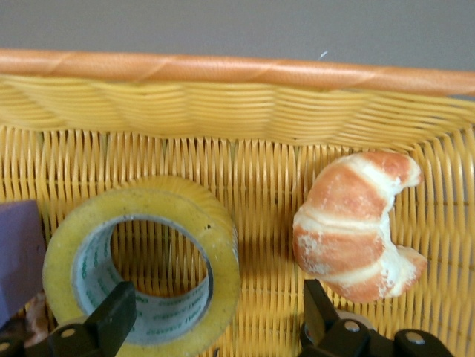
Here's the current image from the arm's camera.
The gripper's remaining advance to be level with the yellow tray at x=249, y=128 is 1 in.
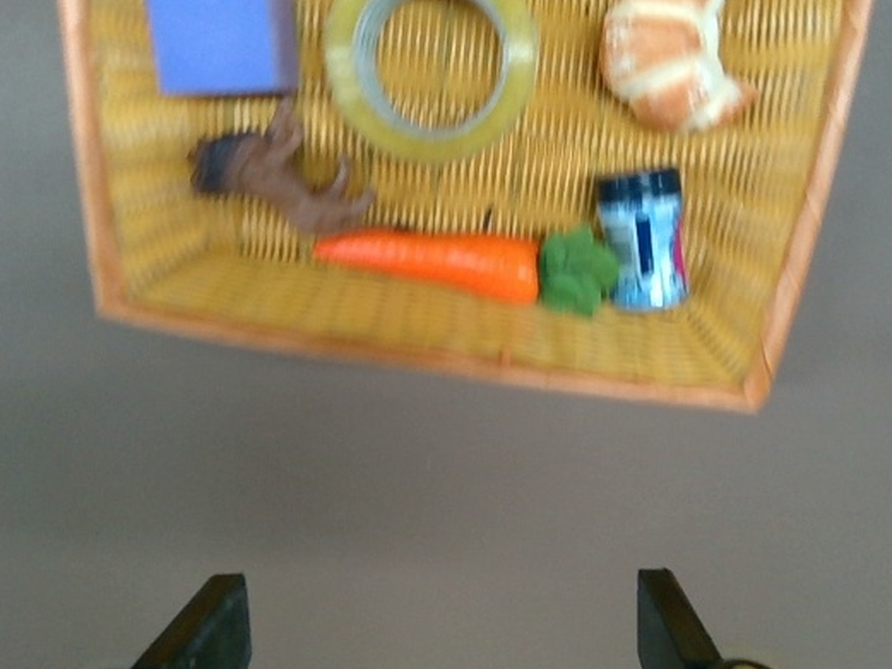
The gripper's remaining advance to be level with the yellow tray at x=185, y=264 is 10 in.
